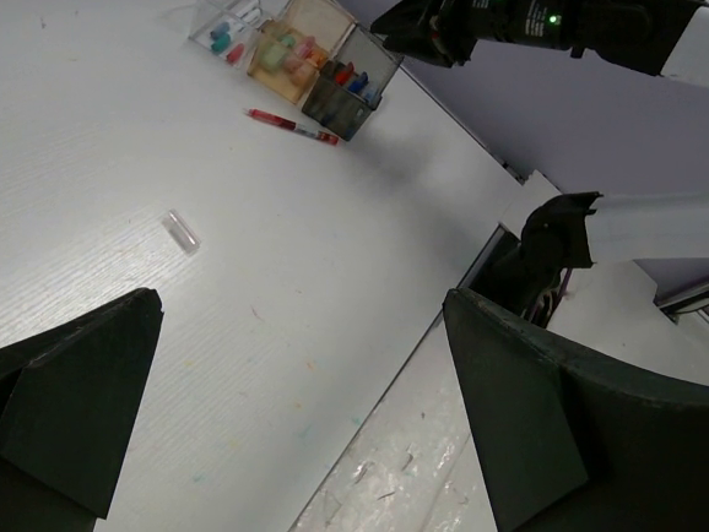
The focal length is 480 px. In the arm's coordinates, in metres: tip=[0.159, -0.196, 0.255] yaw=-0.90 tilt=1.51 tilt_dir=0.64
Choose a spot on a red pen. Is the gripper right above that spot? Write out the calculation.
Red pen: at (255, 114)
Spot straight below the gripper: (157, 456)
Error right in the picture: about 0.042 m
Error up in the picture: about 0.371 m
Picture right, in the arm's axes = (cos(yaw), sin(yaw)) = (cos(-0.90), sin(-0.90)) = (0.622, -0.783)
Picture up, in the arm's axes = (-sin(yaw), cos(yaw)) = (0.783, 0.622)
Move = error right * picture right + error up * picture up = 0.042 * (0.622, -0.783) + 0.371 * (0.783, 0.622) = (0.317, 0.198) m
Goal = tip + move = (0.159, -0.196) + (0.317, 0.198) = (0.476, 0.002) m
Distance to move = sqrt(0.317^2 + 0.198^2) = 0.374 m
Lined up (within 0.02 m)? 0.374 >= 0.02, so no
